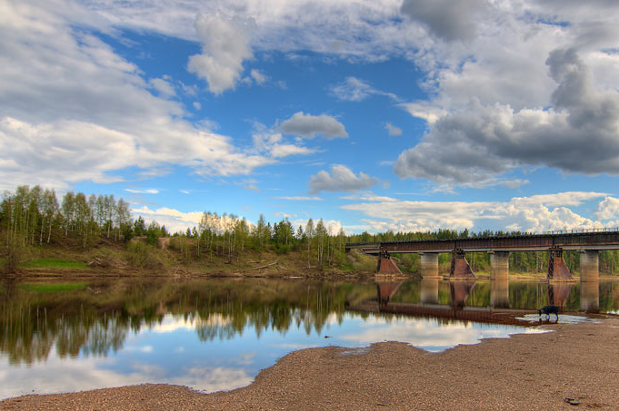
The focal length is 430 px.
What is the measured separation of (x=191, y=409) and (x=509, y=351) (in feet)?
44.6

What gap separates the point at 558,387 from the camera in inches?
451

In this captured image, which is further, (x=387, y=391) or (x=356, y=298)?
(x=356, y=298)

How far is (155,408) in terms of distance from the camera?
11.3 m

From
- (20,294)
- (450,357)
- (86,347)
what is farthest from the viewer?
(20,294)

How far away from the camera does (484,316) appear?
36.1m

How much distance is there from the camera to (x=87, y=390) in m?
14.1

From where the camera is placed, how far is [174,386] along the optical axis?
553 inches

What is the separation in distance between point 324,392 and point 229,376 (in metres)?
4.92

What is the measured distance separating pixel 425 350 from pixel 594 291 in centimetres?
6811

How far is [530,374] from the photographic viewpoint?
13207 mm

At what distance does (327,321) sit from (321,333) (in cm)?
661

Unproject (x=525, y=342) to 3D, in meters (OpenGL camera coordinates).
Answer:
(10.94, -6.97, -20.15)

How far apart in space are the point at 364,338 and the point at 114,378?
13449 mm

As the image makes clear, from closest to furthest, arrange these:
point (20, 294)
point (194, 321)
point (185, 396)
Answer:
point (185, 396) < point (194, 321) < point (20, 294)

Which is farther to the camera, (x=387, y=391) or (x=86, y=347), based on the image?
(x=86, y=347)

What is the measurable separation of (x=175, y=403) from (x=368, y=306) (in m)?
39.7

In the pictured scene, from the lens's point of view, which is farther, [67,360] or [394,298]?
[394,298]

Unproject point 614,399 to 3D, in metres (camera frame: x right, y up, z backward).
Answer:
(8.10, -5.19, -10.18)

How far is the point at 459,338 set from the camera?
23.6m

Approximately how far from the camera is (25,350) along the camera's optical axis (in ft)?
70.9

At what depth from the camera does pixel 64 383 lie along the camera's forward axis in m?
15.4

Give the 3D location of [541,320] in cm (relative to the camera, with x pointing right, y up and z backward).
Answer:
(1773, -887, -3048)
